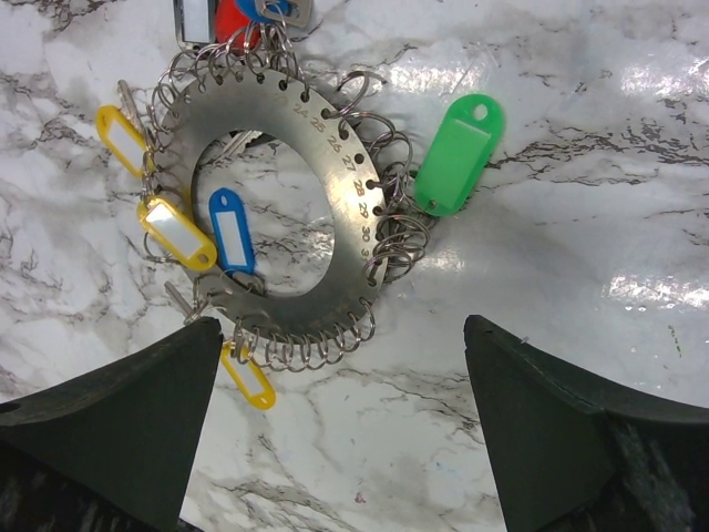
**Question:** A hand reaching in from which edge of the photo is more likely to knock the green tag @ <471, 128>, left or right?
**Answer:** right

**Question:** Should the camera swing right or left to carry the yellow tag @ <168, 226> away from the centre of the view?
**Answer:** right

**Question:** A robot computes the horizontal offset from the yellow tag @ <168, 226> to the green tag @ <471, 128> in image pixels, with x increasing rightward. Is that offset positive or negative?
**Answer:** positive

